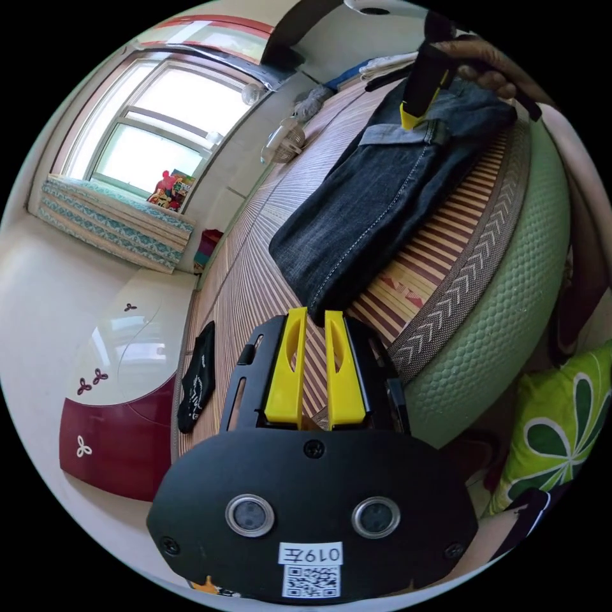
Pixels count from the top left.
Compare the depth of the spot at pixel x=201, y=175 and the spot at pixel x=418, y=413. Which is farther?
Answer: The spot at pixel x=201, y=175.
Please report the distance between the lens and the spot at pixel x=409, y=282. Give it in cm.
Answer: 19.1 cm.
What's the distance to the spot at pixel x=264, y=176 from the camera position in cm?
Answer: 148.3 cm.
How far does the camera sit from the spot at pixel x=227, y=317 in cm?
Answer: 63.7 cm.
